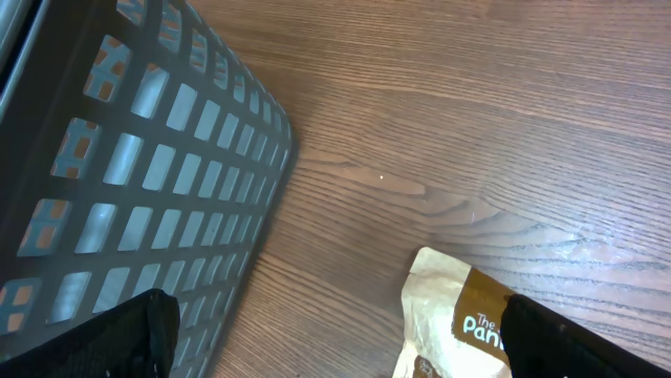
Distance from the fingertips to the packet: 0.195 m.
The in-plane displacement between the gripper axis and the dark grey slotted plastic basket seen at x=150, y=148 amounts to 0.096 m left and 0.014 m up.
Projected onto the approach axis, the distance from the fingertips to the dark grey slotted plastic basket comes to 0.097 m.
